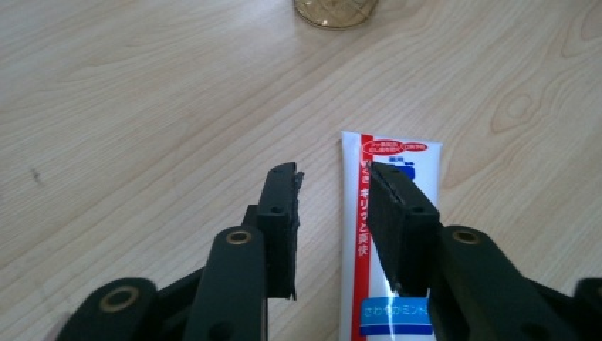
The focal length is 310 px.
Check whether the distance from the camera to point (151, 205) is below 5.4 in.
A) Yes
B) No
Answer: B)
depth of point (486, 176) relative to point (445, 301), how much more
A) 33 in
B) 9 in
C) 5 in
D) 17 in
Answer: C)
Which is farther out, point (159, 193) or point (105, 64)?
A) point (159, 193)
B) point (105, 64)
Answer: B)
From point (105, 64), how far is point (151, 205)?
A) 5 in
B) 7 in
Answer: A)
